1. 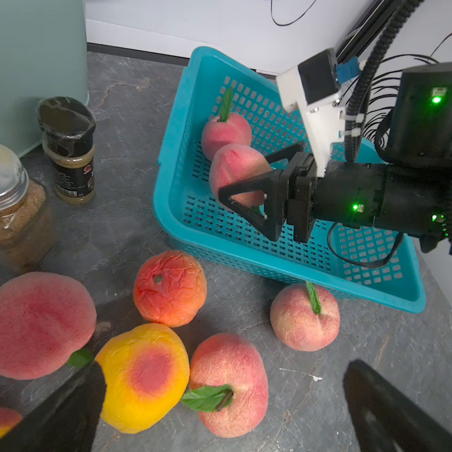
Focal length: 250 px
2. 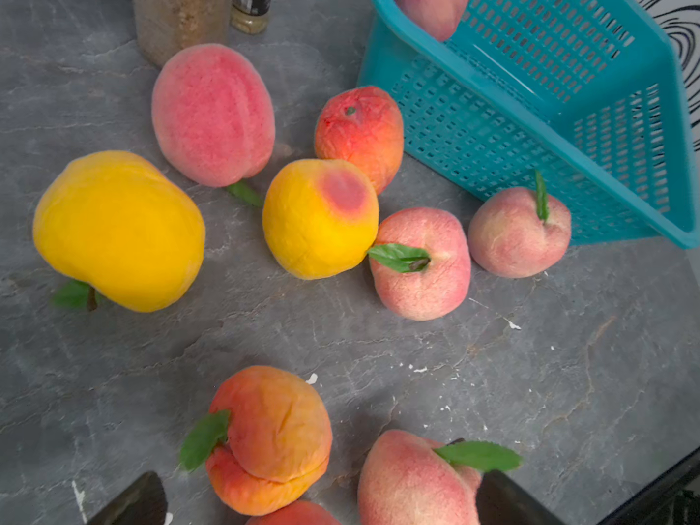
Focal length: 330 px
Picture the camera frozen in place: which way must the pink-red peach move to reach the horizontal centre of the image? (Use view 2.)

right

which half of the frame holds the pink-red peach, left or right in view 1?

right

